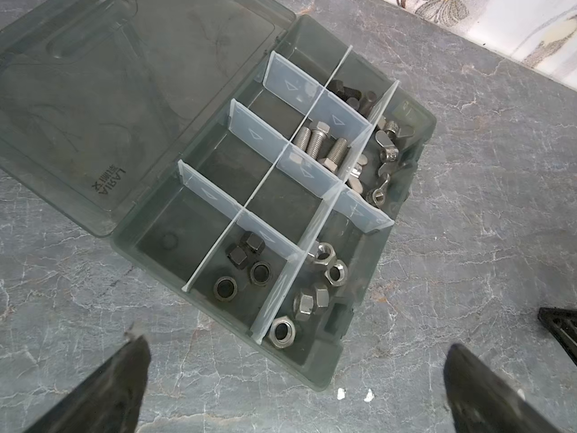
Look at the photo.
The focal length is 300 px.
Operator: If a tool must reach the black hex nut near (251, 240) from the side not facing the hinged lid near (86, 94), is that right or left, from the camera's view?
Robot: right
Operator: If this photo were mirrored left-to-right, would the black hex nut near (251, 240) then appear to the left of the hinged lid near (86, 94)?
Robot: yes
